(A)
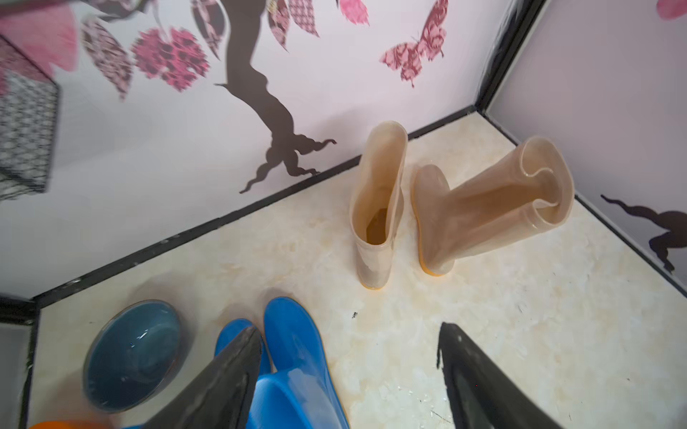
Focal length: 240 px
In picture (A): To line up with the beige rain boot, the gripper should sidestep right.
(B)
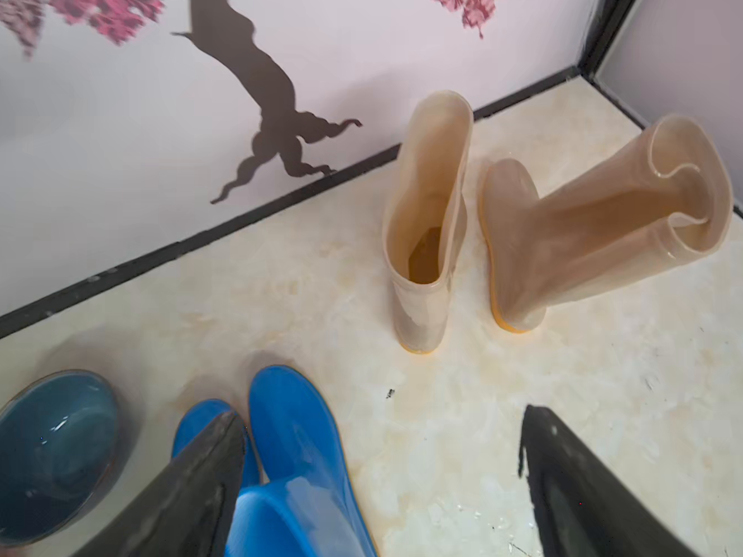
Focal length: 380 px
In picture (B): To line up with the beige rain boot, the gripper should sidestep right.
